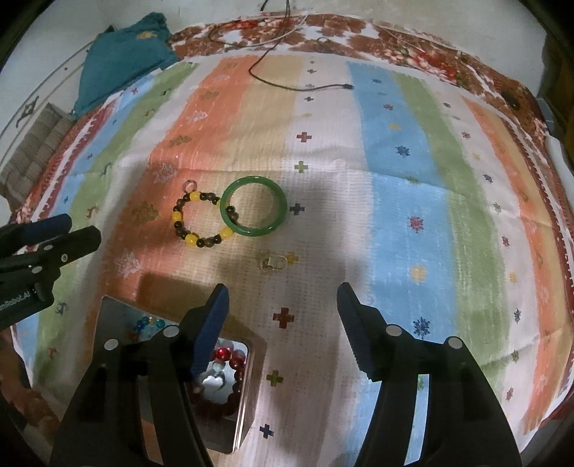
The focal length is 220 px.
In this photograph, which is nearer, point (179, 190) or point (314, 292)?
point (314, 292)

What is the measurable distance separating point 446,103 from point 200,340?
23.88 inches

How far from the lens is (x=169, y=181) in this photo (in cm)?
26.2

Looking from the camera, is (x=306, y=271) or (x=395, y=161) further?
(x=395, y=161)

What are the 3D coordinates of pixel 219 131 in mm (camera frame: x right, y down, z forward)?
(-101, -157, 298)

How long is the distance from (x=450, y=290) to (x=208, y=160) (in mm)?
342

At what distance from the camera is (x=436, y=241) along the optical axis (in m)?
0.21

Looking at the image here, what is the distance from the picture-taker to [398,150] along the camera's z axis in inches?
10.54

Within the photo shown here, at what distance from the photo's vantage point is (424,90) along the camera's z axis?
36.4 cm

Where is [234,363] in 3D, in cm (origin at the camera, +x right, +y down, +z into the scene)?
(-4.6, 11.3, 16.9)

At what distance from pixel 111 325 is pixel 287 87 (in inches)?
17.31

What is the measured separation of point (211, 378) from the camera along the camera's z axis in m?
0.16

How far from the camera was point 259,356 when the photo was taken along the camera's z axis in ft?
0.58

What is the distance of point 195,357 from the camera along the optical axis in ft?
0.22

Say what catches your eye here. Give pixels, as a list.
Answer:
- yellow-and-brown bead bracelet (201, 219)
- green bangle (254, 207)
- small pale ring (273, 263)
- metal tin (248, 392)

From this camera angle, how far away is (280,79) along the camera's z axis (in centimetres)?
35.6

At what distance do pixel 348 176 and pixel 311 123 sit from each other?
113 mm

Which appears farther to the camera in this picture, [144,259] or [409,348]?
[144,259]
